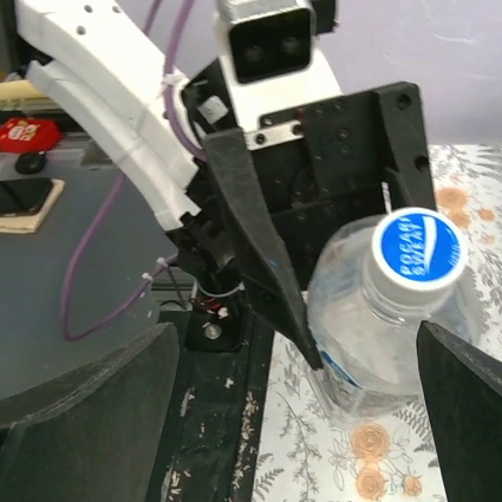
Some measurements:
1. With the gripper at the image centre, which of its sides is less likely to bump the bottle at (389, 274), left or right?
Left
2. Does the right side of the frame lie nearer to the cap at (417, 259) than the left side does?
Yes
